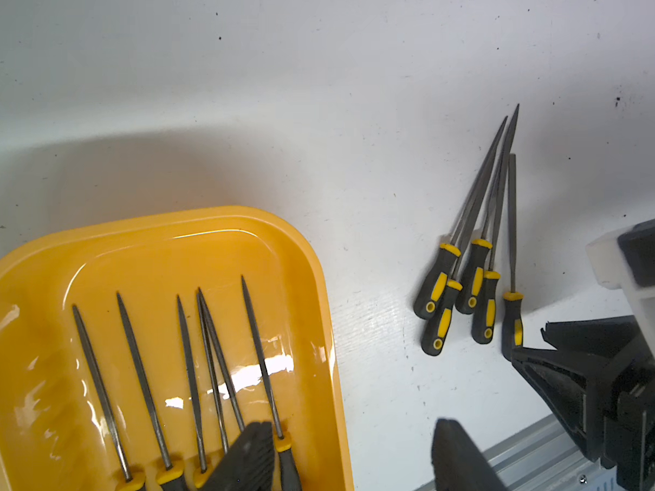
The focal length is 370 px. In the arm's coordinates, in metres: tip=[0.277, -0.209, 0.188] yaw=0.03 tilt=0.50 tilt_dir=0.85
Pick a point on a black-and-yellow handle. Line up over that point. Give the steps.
Black-and-yellow handle: at (436, 280)
Going straight down, the gripper lands at: (269, 279)
Gap right in the picture: about 0.134 m
Gap up in the picture: about -0.010 m
Picture right, in the arm's axes = (cos(yaw), sin(yaw)) = (cos(0.03), sin(0.03)) = (1.000, 0.030)
Picture up, in the arm's axes = (-sin(yaw), cos(yaw)) = (-0.030, 1.000)
Move = gap right * picture right + gap up * picture up = 0.134 * (1.000, 0.030) + (-0.010) * (-0.030, 1.000) = (0.134, -0.006) m
New position = tip + move = (0.277, -0.209) + (0.134, -0.006) = (0.411, -0.215) m
Length of the move = sqrt(0.134^2 + (-0.006)^2) = 0.134 m
Lined up before moving (within 0.02 m)? 0.134 >= 0.02, so no
